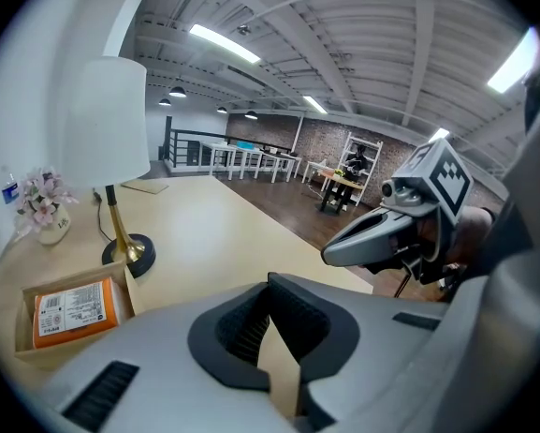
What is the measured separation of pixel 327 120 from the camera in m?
4.200

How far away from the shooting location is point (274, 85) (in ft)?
10.178

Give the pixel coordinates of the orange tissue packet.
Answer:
(72,307)

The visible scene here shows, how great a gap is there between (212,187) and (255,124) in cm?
633.8

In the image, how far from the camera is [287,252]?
41.9 cm

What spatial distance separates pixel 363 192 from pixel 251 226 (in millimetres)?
4717

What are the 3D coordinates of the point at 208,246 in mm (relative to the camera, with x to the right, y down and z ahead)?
(-165, 83, 358)

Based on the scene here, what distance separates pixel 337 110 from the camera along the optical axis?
3.852m

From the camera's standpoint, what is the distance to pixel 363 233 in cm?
13.8

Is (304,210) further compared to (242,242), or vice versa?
(304,210)

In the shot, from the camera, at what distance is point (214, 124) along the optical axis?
5276 millimetres

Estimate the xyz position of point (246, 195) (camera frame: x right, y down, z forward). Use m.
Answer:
(-0.465, -0.417, 2.754)

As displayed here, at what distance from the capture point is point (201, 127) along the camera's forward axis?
4.914m

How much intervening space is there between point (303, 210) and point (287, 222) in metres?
0.696

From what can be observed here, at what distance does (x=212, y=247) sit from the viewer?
1.182ft

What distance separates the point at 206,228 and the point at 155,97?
20.570ft

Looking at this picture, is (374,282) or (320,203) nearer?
(374,282)
